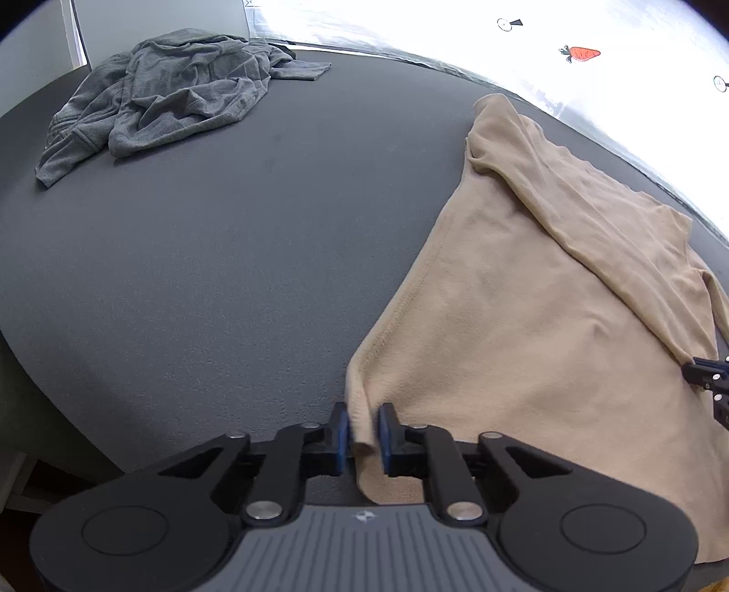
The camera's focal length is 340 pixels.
Query: I need to know which is nearer the camera, pixel (300, 266) or pixel (275, 340).
Result: Pixel (275, 340)
Query: Pixel (187, 371) closer than pixel (368, 61)? Yes or no?
Result: Yes
Query: Depth reading at pixel (224, 74) (centimeters)? Roughly is fine. Don't use digits.
Result: Thirty-six centimetres
